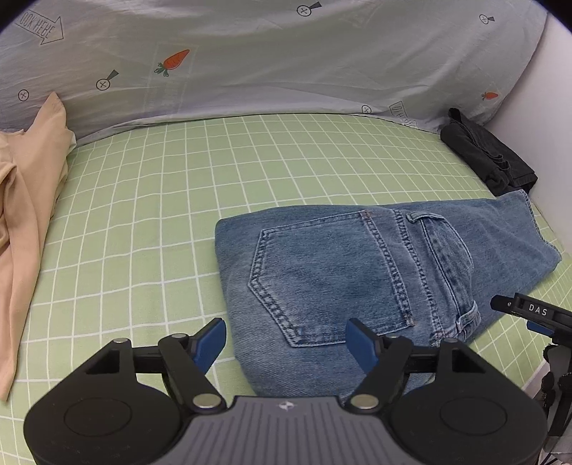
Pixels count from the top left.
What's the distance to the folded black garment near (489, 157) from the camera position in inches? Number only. 19.2
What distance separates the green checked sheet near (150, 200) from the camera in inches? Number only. 12.8
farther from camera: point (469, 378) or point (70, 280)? point (70, 280)
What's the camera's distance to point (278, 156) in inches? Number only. 16.2
